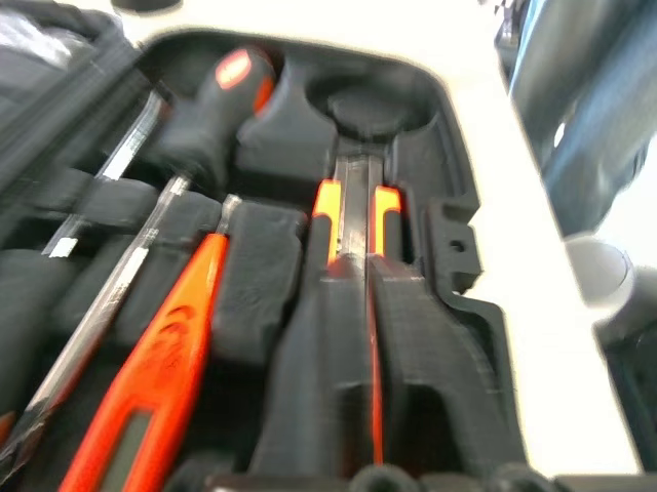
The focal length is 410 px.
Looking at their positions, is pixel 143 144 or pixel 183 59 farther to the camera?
pixel 183 59

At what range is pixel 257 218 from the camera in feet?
0.41

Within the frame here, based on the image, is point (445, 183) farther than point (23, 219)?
Yes

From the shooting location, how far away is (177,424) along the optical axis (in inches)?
3.43

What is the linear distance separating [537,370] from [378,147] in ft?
0.34

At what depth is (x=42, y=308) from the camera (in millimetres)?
104

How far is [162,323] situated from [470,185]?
0.366 feet

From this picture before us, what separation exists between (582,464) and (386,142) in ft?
0.43

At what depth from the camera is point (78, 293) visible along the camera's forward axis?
10.8 cm

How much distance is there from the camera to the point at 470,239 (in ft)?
0.40

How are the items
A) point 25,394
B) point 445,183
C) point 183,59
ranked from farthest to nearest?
point 183,59 → point 445,183 → point 25,394

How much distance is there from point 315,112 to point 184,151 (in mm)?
58

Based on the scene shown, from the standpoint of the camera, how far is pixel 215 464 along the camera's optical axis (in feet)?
0.24

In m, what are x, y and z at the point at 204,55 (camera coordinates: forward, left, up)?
(0.191, 0.059, 0.092)

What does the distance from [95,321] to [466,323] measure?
0.310ft

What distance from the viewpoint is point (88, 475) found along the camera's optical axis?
7.6 cm

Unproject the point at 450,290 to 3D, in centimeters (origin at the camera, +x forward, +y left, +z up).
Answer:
(10.6, -3.2, -1.1)

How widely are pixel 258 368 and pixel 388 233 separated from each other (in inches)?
2.14

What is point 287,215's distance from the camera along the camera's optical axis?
123 mm

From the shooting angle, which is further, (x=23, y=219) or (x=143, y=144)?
(x=143, y=144)

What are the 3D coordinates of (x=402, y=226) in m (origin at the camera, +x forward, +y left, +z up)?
(0.128, -0.023, 0.007)

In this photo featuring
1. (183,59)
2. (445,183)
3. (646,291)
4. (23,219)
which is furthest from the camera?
(646,291)

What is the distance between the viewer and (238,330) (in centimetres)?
10.1
